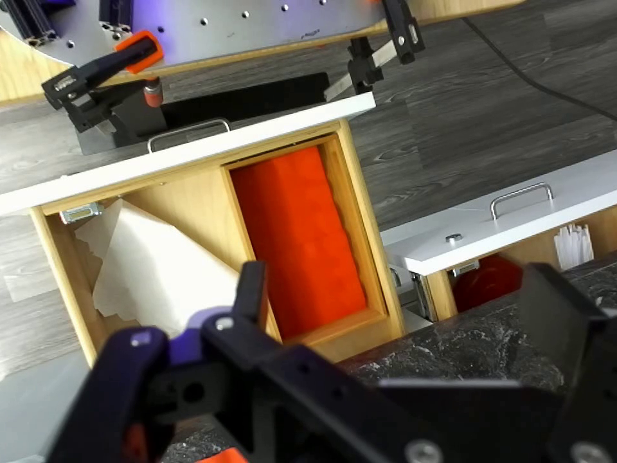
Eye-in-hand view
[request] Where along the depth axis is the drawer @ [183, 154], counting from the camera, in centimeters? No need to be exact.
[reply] 55
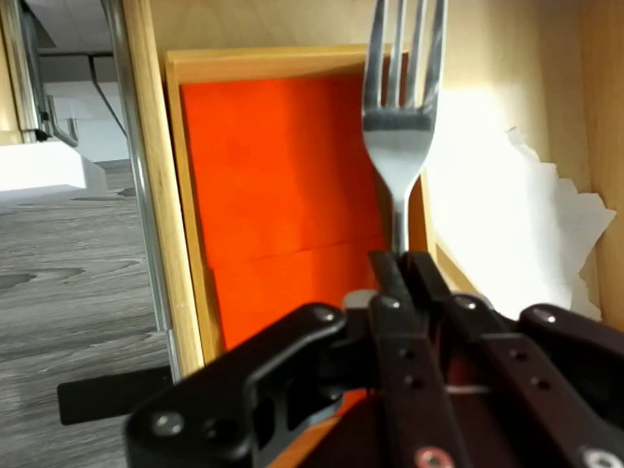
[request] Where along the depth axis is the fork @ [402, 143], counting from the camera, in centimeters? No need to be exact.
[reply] 17
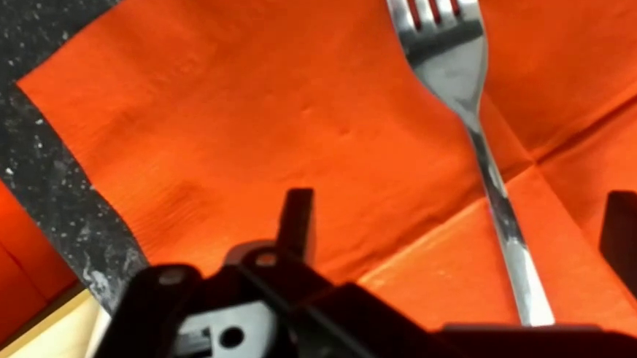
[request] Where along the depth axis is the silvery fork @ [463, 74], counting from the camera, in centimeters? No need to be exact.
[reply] 16
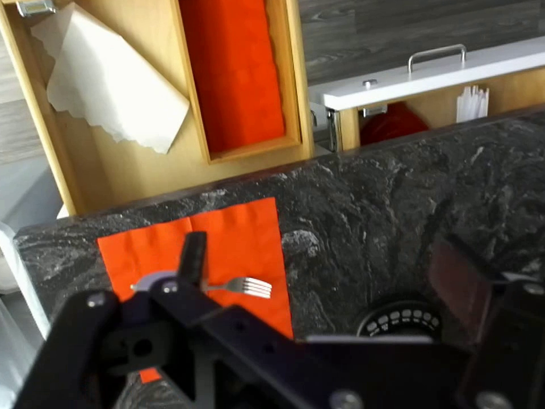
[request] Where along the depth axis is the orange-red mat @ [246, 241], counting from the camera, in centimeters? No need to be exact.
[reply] 59
